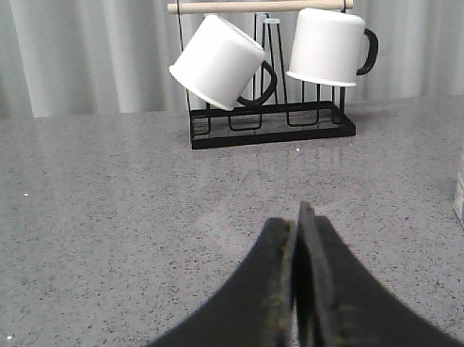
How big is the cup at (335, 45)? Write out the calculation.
Real size ≈ 8.6 cm
Edges: (328, 84), (341, 13)
Size in pixels = √((341 − 328)² + (84 − 13)²) = 72 px
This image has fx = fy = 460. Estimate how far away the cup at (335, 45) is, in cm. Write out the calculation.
Depth = focal length × real size ÷ size in pixels = 460 × 8.6 ÷ 72 = 54.9 cm
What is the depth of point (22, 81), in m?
0.713
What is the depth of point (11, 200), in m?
0.480
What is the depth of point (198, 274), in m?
0.368
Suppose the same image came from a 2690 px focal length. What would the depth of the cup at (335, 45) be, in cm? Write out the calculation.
Depth = focal length × real size ÷ size in pixels = 2690 × 8.6 ÷ 72 = 321.3 cm
